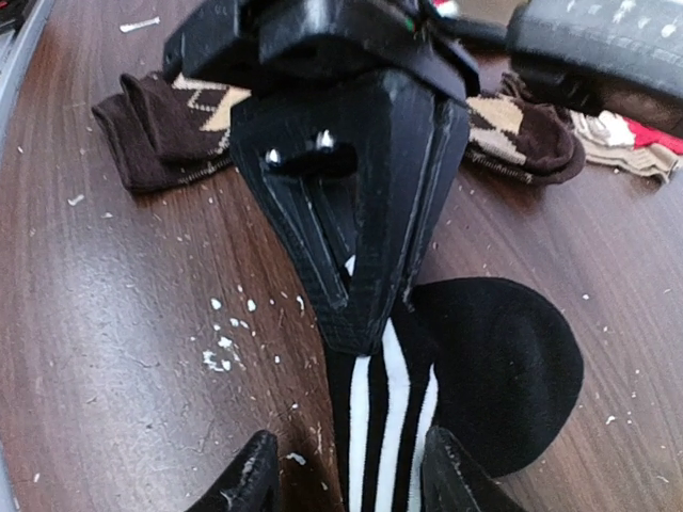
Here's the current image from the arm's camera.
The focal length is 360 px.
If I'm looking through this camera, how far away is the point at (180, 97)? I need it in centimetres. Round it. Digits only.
16
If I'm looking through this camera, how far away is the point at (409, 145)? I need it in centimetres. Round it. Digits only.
8
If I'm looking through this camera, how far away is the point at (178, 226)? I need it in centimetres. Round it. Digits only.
14
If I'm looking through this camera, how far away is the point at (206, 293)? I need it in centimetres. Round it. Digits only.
13
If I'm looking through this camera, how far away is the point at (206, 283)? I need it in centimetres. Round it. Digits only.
13
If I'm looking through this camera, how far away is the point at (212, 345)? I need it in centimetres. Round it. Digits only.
12
